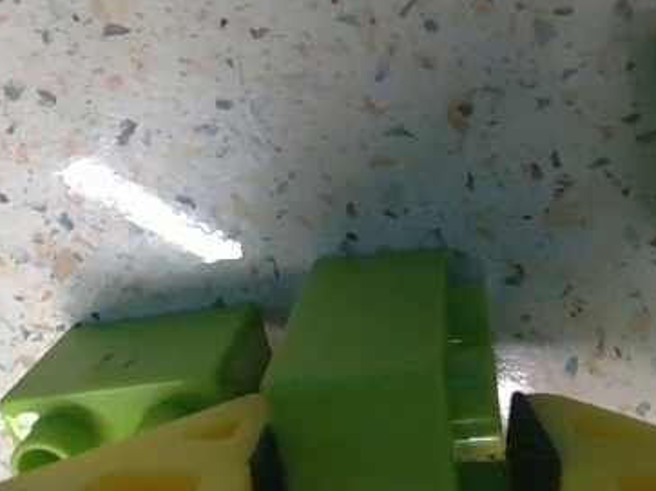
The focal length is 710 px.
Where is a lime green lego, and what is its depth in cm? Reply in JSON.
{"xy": [118, 379], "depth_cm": 9.3}
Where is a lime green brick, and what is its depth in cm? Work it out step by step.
Pixel: (379, 392)
Endpoints: (277, 438), (497, 413)
Size in the image = √((497 - 277)² + (438 - 413)²) = 221 px
Physical size ≈ 2.4 cm
Depth = focal length · physical size / size in the image = 710 · 2.4 / 221 = 7.7 cm
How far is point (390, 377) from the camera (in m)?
0.073
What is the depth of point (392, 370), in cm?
7.3
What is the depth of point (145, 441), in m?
0.075
